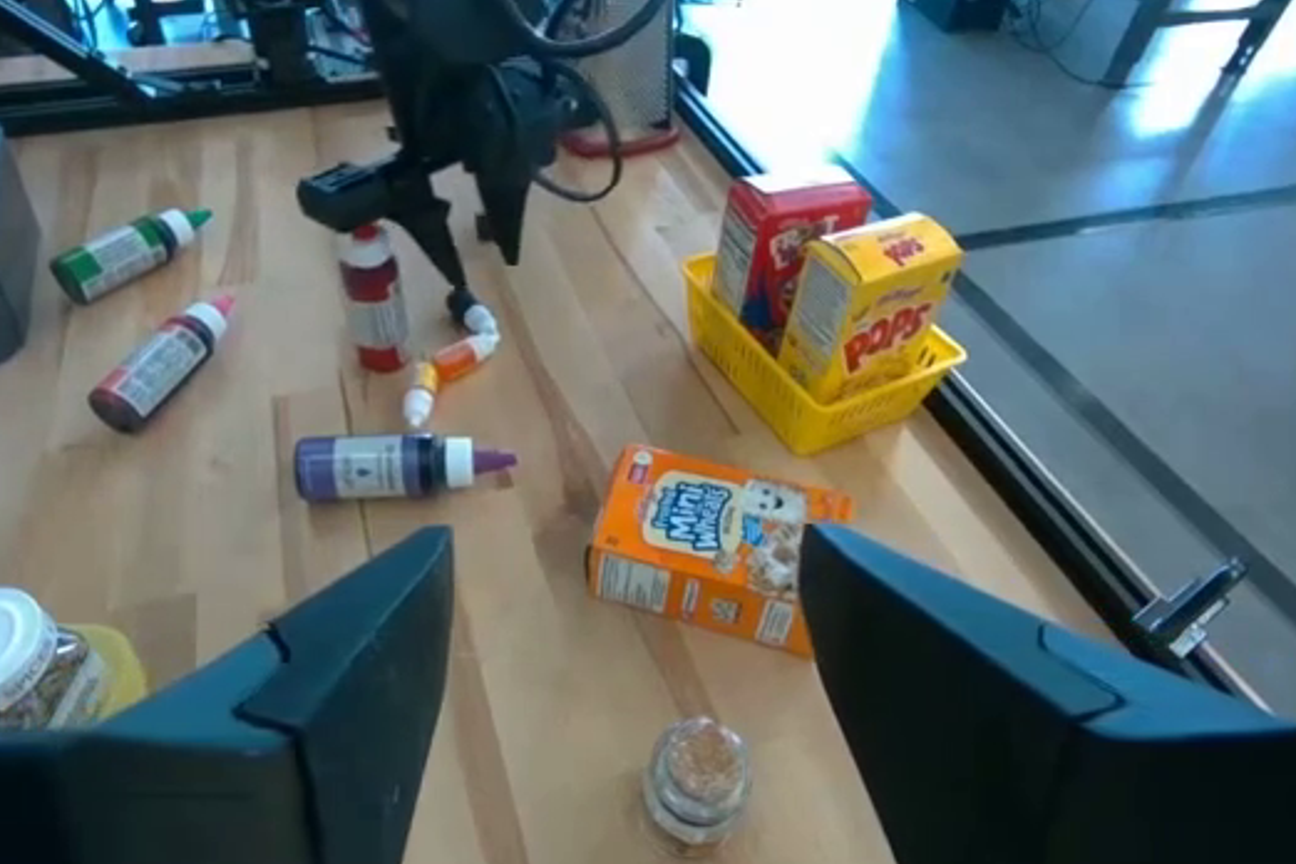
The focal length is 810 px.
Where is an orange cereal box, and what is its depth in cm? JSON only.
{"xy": [703, 522], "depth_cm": 40.0}
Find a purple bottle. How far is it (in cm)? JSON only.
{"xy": [388, 463], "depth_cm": 43.6}
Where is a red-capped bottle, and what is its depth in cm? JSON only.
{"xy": [378, 314], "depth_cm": 50.1}
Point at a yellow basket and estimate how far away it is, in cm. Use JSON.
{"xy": [813, 425], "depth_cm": 46.3}
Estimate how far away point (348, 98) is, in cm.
80.4
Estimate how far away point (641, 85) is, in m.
0.71
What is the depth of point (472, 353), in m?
0.53
